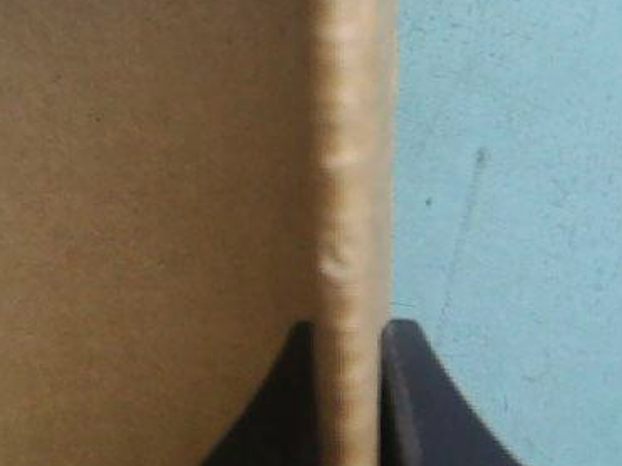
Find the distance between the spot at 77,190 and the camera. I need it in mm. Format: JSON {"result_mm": 173}
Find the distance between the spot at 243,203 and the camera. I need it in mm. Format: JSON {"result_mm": 169}
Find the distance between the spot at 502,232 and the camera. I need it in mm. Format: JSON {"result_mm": 416}
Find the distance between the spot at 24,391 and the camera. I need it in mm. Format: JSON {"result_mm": 193}
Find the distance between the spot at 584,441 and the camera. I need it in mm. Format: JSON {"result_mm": 394}
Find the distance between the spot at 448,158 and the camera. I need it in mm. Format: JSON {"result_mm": 424}
